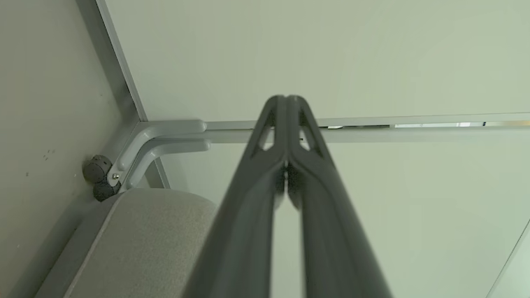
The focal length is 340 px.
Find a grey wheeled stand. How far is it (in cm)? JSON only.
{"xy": [115, 176], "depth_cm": 85.8}
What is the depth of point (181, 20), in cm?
81.1
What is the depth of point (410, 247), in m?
1.240
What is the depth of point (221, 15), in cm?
80.2
